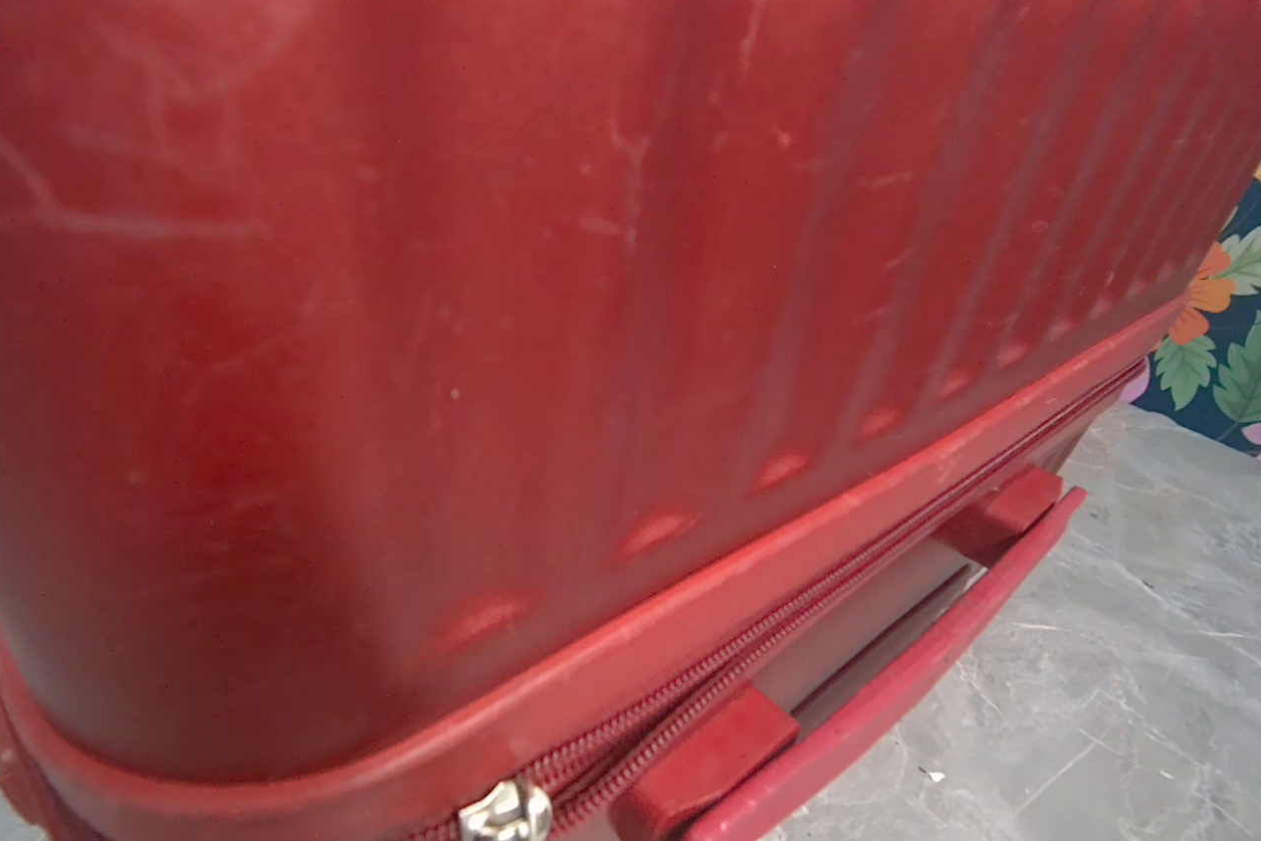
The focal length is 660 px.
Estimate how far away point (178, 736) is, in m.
0.068
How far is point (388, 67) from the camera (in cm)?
4.6
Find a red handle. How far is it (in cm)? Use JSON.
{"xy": [800, 771], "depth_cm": 13.5}
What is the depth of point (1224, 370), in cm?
50.8
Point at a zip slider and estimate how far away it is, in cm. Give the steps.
Location: (509, 821)
Opposite edges: (459, 827), (551, 824)
Size in pixels = √((551 - 459)² + (827 - 824)²) = 92 px
True size ≈ 1.3 cm
Depth = focal length · true size / size in pixels = 660 · 1.3 / 92 = 9.3 cm
